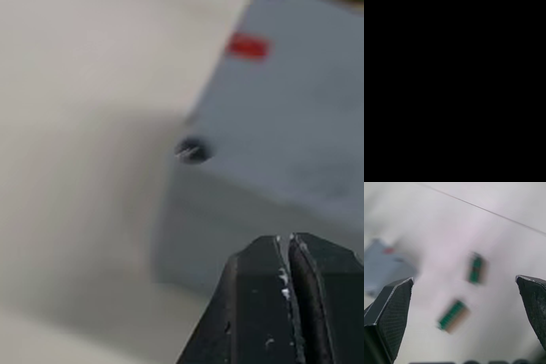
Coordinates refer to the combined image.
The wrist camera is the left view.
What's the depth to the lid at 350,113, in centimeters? The range from the camera to the lid at 350,113 is 14.9 centimeters.
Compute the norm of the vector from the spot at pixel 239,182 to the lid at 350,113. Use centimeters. The spot at pixel 239,182 and the lid at 350,113 sit about 3.9 centimeters from each other.
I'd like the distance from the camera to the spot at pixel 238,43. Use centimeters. In camera coordinates, the spot at pixel 238,43 has a depth of 15.8 centimeters.
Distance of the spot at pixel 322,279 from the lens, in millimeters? Relative to the camera, the spot at pixel 322,279 sits at a depth of 76 millimeters.
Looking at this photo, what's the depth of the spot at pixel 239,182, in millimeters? The spot at pixel 239,182 lies at roughly 129 millimeters from the camera.
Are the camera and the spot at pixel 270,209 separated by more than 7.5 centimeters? yes
